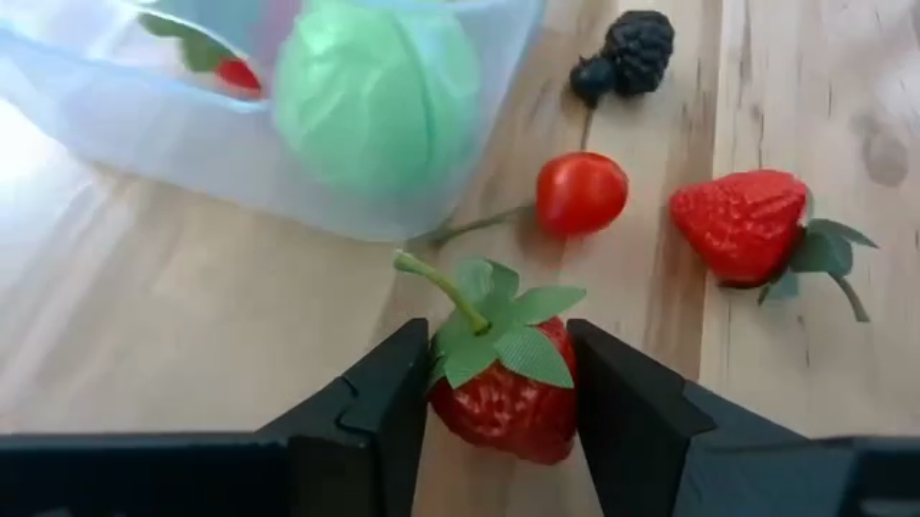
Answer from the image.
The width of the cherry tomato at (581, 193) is 24 mm.
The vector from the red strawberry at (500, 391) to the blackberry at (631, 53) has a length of 125 mm.
